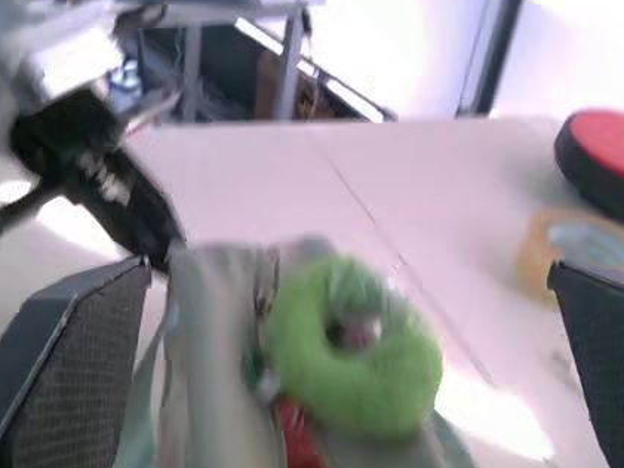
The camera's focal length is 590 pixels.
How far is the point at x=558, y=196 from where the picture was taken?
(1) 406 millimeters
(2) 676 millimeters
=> (2) 676 millimeters
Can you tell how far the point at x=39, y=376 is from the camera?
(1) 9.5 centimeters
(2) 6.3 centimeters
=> (2) 6.3 centimeters
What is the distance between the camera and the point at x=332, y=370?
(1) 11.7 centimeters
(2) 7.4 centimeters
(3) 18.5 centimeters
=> (3) 18.5 centimeters
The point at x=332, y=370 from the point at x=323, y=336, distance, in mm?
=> 19 millimeters
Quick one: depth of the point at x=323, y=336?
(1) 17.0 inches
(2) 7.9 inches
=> (2) 7.9 inches
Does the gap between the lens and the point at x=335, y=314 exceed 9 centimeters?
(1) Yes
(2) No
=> (1) Yes
